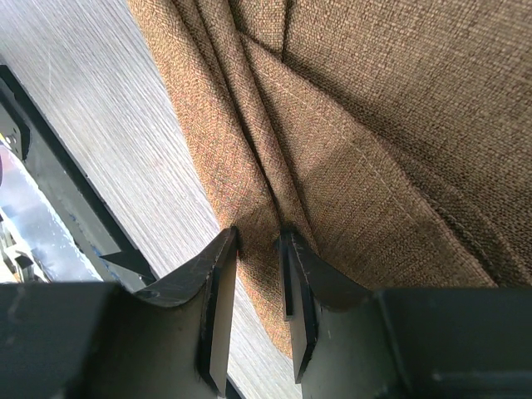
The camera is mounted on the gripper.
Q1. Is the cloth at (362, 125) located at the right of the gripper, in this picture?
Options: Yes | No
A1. Yes

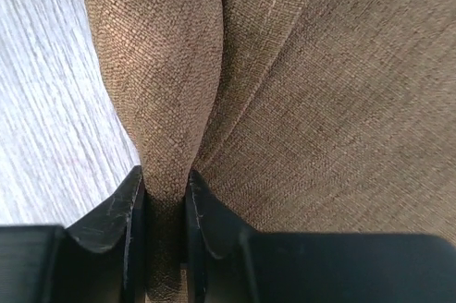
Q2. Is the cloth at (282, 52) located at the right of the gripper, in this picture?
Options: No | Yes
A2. Yes

